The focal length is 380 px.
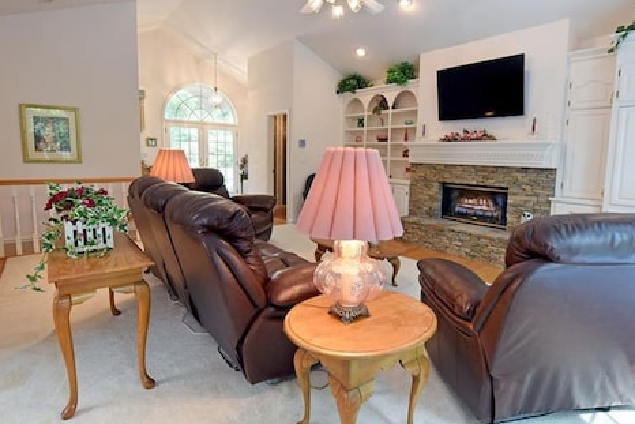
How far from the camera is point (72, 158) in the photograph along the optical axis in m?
5.24

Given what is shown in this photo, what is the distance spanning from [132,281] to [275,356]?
32.7 inches

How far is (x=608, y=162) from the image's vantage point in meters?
3.38

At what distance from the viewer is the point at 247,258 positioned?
1.94 meters

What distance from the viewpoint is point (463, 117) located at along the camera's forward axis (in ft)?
15.5

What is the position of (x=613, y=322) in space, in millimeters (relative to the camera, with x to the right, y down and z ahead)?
(1212, 451, 1438)

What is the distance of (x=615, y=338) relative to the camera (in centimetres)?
149

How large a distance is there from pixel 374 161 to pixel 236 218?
0.74m

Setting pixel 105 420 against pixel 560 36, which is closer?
pixel 105 420

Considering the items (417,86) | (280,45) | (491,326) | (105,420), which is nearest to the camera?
(491,326)

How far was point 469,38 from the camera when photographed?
4554mm

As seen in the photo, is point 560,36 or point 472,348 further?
point 560,36

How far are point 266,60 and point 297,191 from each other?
2.55 meters

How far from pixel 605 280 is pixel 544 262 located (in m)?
0.27

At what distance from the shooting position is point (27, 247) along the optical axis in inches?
197

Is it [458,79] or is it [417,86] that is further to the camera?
[417,86]

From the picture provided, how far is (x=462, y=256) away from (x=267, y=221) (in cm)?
252

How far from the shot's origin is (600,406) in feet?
5.82

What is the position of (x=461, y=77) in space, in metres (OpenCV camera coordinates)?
(1.87, -1.75, 4.63)

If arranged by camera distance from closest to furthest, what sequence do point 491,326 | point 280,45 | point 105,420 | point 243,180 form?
1. point 491,326
2. point 105,420
3. point 280,45
4. point 243,180

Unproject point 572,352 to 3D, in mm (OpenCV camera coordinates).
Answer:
(1081, 592, 1512)

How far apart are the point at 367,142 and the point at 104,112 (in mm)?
3942

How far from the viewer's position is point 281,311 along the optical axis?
196cm
